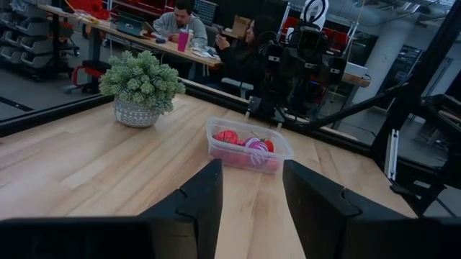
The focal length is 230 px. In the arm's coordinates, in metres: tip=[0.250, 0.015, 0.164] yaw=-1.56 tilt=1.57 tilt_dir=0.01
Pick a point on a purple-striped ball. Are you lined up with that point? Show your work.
Purple-striped ball: at (253, 144)
Going straight down, the gripper lands: below the picture
Gap right in the picture ≈ 0.069 m
Gap up in the picture ≈ 0.329 m
Picture right, in the arm's axes = (cos(yaw), sin(yaw)) = (cos(-1.56), sin(-1.56)) = (0.011, -1.000)
Picture up, in the arm's axes = (-sin(yaw), cos(yaw)) = (1.000, 0.011)
Move = gap right × picture right + gap up × picture up = 0.069 × (0.011, -1.000) + 0.329 × (1.000, 0.011) = (0.330, -0.065) m
New position = tip + move = (0.250, 0.015) + (0.330, -0.065) = (0.580, -0.050) m
Length of the move = √(0.330² + (-0.065)²) = 0.336 m
Lined up (within 0.02 m)? 0.336 ≥ 0.02, so no
